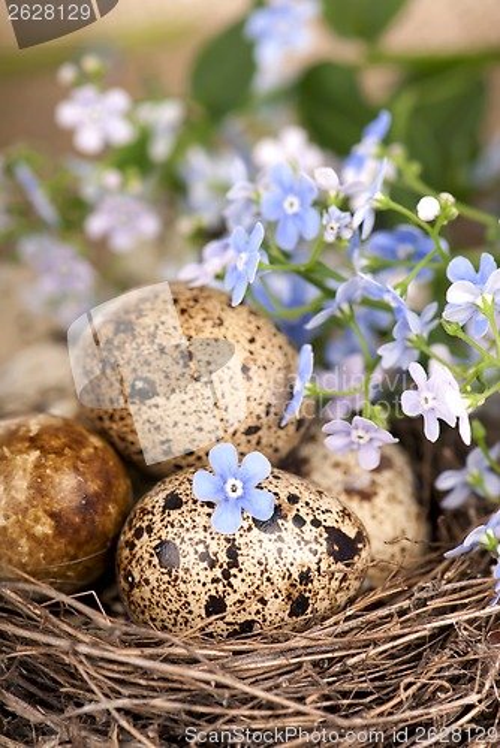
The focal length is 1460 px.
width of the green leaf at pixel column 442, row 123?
2.3 cm
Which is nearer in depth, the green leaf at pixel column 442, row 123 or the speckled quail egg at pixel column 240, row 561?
The speckled quail egg is in front.
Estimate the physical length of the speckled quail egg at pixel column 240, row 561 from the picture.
It measures roughly 3.0 cm.
